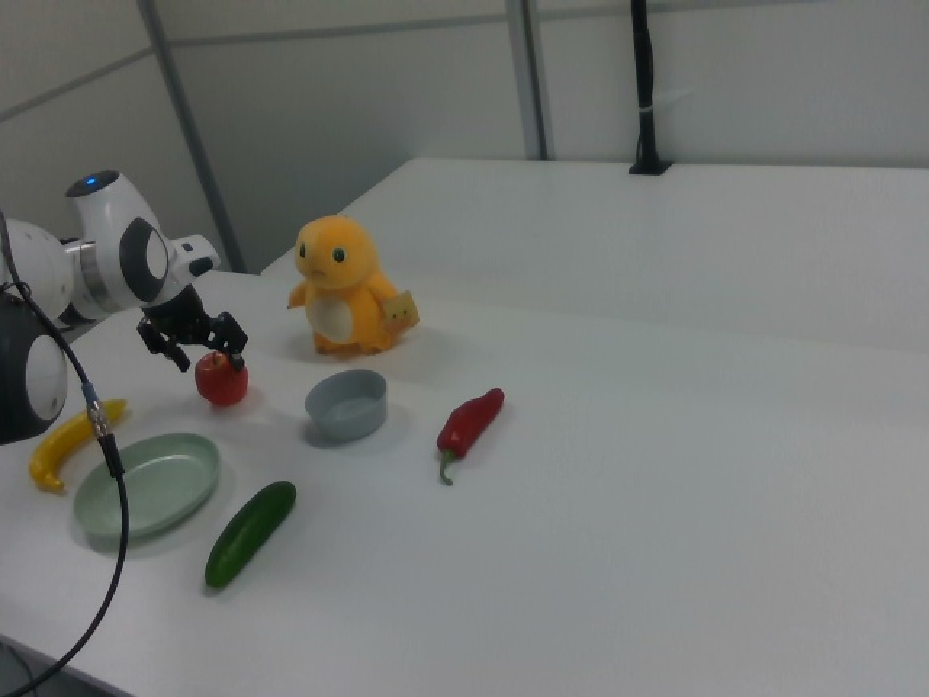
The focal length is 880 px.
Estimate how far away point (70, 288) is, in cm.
84.2
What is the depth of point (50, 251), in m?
0.821
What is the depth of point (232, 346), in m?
1.266
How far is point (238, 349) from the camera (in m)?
1.269
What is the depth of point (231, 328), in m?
1.257
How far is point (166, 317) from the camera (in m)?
1.205
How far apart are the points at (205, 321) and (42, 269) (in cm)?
45.3
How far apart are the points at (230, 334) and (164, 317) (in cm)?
9.3
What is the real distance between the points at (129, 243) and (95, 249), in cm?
4.0
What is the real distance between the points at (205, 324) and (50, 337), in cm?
53.9
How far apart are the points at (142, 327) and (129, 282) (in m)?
0.246
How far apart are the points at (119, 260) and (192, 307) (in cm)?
19.7
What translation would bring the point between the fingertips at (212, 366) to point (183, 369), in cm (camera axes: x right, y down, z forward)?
-4.4, 0.4, 0.1
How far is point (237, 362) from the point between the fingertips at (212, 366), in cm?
5.5
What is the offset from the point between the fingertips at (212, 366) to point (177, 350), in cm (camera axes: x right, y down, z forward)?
-4.9, -2.4, -1.0
